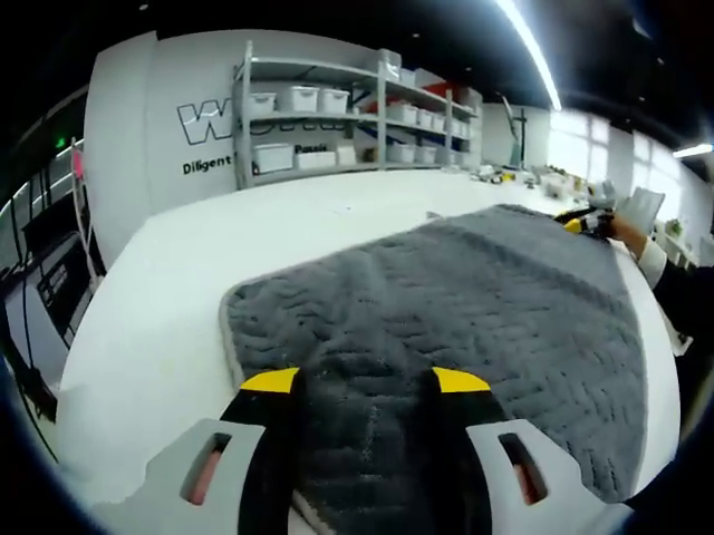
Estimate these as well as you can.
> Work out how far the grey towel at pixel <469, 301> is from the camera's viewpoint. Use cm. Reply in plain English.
The grey towel at pixel <469, 301> is at a depth of 17.5 cm.
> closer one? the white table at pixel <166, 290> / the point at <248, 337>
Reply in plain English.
Of the point at <248, 337> and the white table at pixel <166, 290>, the one nearer the lens is the point at <248, 337>.
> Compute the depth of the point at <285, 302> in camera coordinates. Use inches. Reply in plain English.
The depth of the point at <285, 302> is 6.8 in.
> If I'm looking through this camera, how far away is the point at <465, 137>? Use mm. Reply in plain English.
The distance between the lens and the point at <465, 137> is 3592 mm.
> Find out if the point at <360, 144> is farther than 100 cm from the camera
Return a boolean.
True
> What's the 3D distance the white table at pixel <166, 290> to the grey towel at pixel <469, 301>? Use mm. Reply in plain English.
Straight-line distance, the white table at pixel <166, 290> to the grey towel at pixel <469, 301>: 306 mm.
